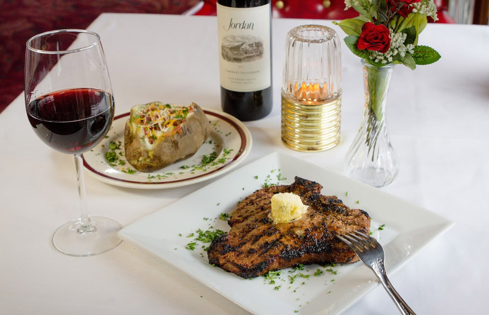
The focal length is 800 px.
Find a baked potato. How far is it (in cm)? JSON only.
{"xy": [163, 134], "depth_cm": 87.7}
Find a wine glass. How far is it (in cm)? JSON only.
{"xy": [72, 119], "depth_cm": 72.5}
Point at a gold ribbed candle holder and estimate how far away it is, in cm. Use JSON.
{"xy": [311, 89], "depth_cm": 91.0}
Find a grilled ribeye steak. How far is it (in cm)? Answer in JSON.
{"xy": [286, 238], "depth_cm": 71.8}
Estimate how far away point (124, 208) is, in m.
0.828
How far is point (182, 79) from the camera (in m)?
1.094
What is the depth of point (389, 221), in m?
0.777
